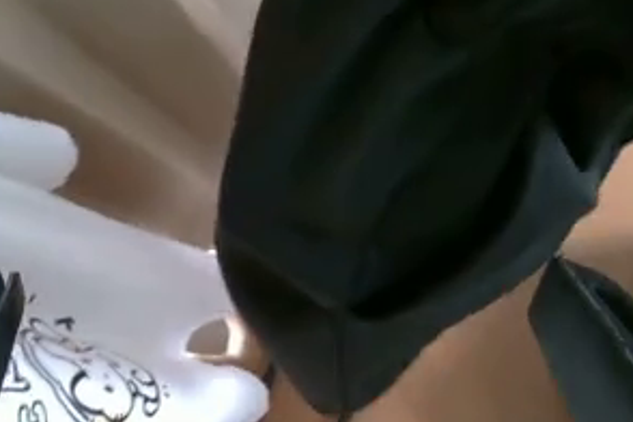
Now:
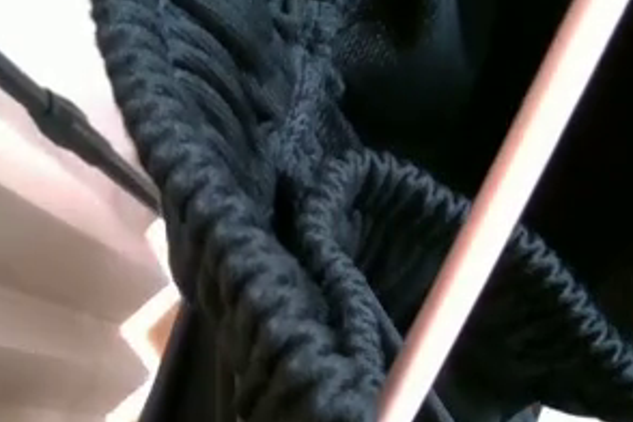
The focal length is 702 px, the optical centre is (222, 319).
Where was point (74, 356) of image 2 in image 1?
[191, 174]
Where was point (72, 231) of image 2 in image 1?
[209, 47]
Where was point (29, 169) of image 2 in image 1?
out of view
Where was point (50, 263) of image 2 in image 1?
[185, 75]
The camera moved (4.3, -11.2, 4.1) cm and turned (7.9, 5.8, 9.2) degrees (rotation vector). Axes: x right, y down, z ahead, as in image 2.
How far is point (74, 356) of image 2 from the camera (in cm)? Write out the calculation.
In image 1: (191, 174)
Lens distortion: small
Without the rotation = (191, 174) rotated by (-7.9, -5.8, -9.2) degrees = (106, 284)
Shift in y = 284 - 356 = -72 px
Pixels from centre = 284 - 319 = -35 px
Depth = (focal length * move down - pixels from centre * move ahead) / shift = (702 * (-11.2) - (-35) * 4.1) / (-72) = (-7862.4 - (-143.5)) / (-72) = -7718.9 / (-72) = 107.2 cm
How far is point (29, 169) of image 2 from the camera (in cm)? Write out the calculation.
In image 1: out of view, so can't triangulate
Depth by eye ~ 90.9 cm
